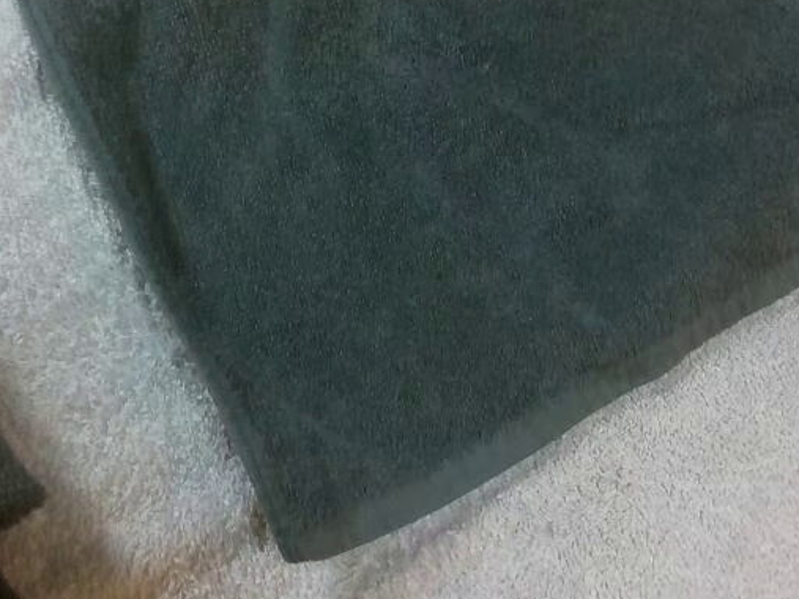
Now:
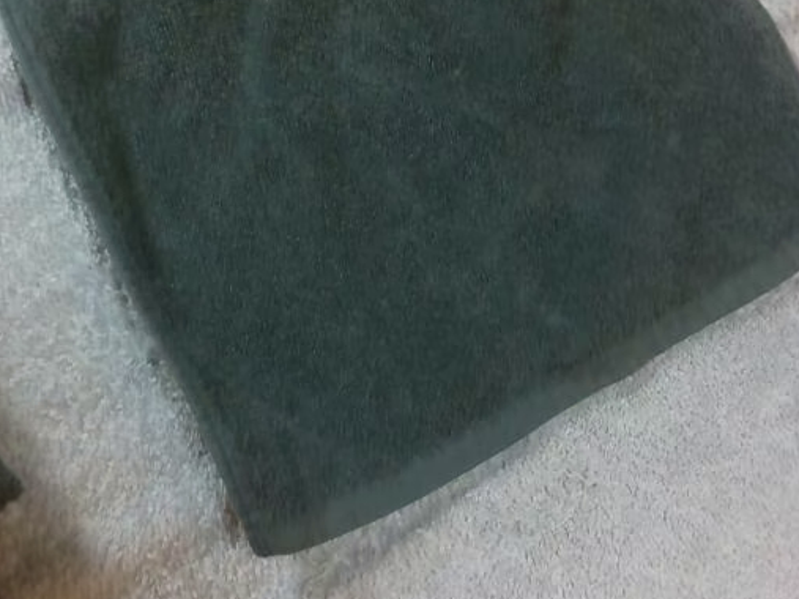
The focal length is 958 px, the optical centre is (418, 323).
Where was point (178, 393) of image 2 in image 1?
[204, 395]
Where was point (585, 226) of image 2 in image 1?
[618, 218]
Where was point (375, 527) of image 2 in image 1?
[405, 529]
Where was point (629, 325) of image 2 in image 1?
[664, 320]
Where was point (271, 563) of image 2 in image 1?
[300, 567]
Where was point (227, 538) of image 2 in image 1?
[255, 541]
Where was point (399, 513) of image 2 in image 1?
[430, 516]
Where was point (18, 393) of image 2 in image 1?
[40, 396]
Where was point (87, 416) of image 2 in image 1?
[111, 420]
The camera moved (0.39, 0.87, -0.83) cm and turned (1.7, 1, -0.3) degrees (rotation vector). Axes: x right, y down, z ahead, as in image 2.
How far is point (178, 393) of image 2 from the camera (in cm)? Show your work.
Same point in image 1: (204, 395)
Lens distortion: small
With the camera's turn undone = (204, 395) rotated by (-1.7, -1, 0.3) degrees = (185, 423)
Disparity in y = 423 - 393 = 30 px
Pixels from centre = 423 - 323 = 100 px
Depth = (focal length * move down - pixels from centre * move ahead) / disparity = (958 * 0.87 - 100 * (-0.83)) / 30 = (833.46 - (-83)) / 30 = 916.46 / 30 = 30.5 cm
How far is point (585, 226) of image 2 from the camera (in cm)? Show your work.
Same point in image 1: (618, 218)
Lens distortion: small
With the camera's turn undone = (618, 218) rotated by (-1.7, -1, 0.3) degrees = (601, 248)
Disparity in y = 248 - 226 = 22 px
Pixels from centre = 248 - 323 = -75 px
Depth = (focal length * move down - pixels from centre * move ahead) / disparity = (958 * 0.87 - (-75) * (-0.83)) / 22 = (833.46 - 62.25) / 22 = 771.21 / 22 = 35.1 cm
